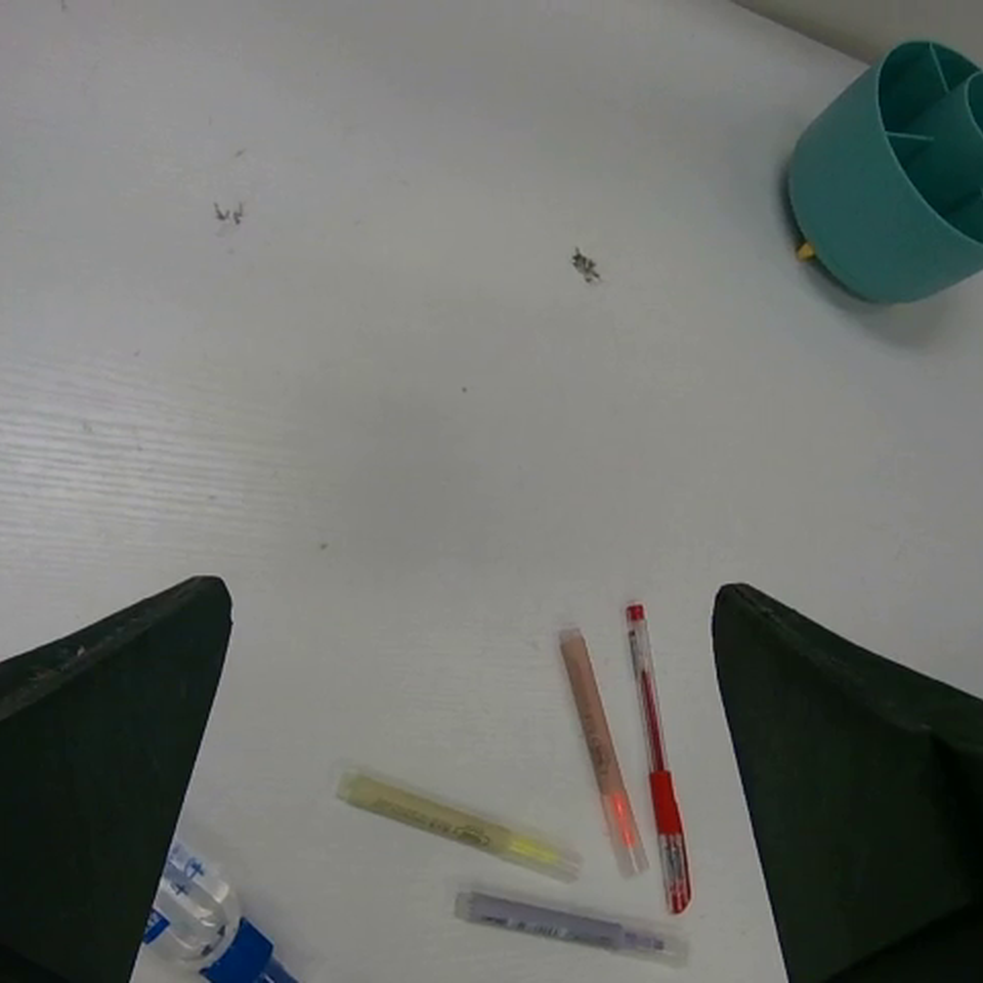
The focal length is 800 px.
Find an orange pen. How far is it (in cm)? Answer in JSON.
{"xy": [615, 799], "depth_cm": 38.6}
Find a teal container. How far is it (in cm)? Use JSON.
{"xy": [916, 185], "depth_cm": 49.4}
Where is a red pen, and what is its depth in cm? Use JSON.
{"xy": [637, 633], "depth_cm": 41.8}
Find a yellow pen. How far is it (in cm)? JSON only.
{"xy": [525, 848], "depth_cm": 36.0}
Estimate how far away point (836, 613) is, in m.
0.475
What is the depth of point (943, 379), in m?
0.571
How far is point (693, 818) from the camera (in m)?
0.404
